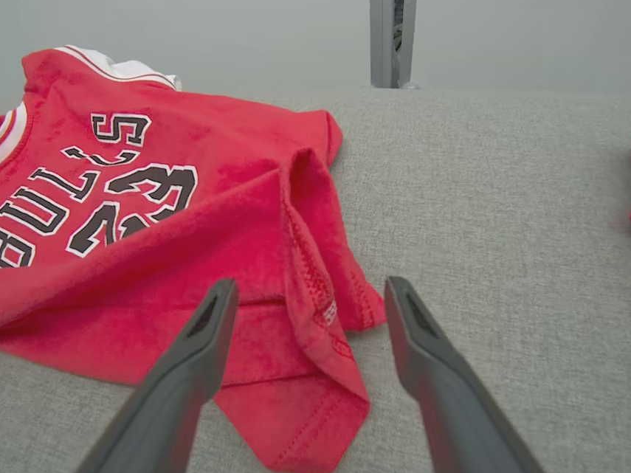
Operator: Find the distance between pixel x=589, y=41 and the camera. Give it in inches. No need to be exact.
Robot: 20 in
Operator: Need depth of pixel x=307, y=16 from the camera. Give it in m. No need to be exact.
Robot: 0.55 m
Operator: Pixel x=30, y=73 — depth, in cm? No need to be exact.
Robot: 32 cm
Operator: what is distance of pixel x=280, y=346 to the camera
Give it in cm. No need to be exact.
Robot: 14 cm
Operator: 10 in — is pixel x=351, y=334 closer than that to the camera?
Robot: yes
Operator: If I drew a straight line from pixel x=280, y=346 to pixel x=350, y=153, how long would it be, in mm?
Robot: 156 mm
